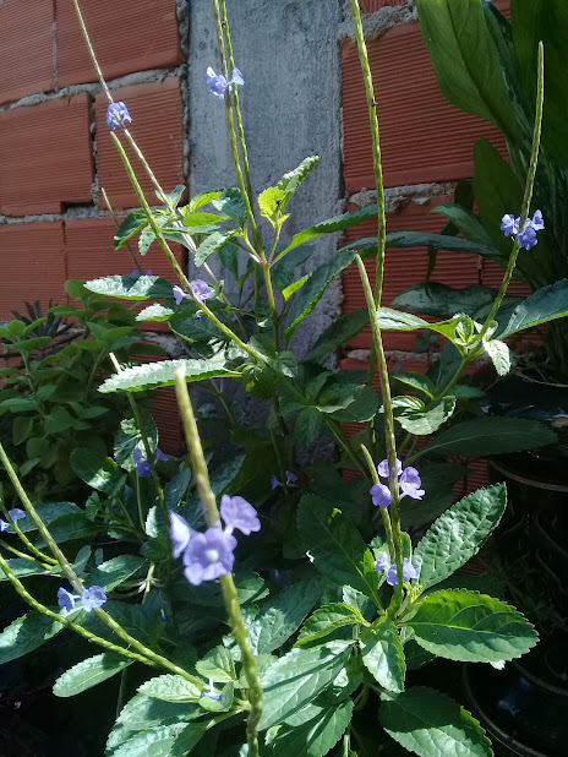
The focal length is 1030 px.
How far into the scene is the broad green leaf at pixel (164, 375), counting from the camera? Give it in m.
Roughly 0.631 m from the viewpoint.
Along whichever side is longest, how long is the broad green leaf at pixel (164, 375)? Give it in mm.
Around 85 mm, longest side.
